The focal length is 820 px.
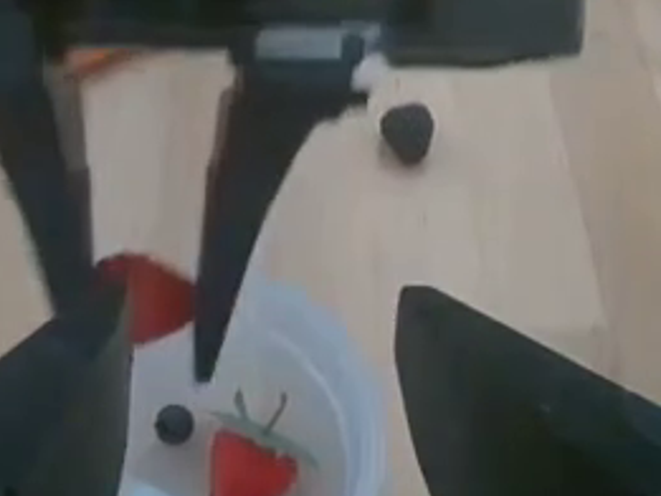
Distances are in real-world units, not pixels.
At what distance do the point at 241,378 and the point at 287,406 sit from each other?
2.0cm

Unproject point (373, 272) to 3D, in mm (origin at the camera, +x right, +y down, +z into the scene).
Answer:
(16, 10, 362)

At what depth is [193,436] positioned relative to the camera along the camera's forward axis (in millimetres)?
317

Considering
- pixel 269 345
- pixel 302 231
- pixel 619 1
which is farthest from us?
pixel 619 1

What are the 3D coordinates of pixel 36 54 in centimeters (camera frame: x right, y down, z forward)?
(-5.9, -3.9, 15.7)

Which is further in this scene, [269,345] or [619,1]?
[619,1]

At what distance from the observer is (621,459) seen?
0.071 metres

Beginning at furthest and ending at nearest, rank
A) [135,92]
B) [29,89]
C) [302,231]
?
[135,92] > [302,231] > [29,89]

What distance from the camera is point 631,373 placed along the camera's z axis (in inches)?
13.71

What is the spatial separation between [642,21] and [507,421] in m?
0.413

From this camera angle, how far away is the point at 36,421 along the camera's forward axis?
0.219 ft

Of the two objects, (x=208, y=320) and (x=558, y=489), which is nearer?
(x=558, y=489)

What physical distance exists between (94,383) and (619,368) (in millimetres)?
300

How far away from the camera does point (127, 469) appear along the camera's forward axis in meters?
0.308

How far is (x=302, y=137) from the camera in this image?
18.0cm

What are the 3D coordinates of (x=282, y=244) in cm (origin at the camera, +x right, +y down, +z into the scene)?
(-2.2, -0.2, 36.5)

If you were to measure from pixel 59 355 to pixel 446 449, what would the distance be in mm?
44

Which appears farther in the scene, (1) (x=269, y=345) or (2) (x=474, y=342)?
(1) (x=269, y=345)

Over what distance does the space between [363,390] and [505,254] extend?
0.460 feet

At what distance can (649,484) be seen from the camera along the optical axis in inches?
2.64

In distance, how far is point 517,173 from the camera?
1.292 ft

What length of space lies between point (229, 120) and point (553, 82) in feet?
0.926

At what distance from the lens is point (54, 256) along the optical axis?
0.183 metres
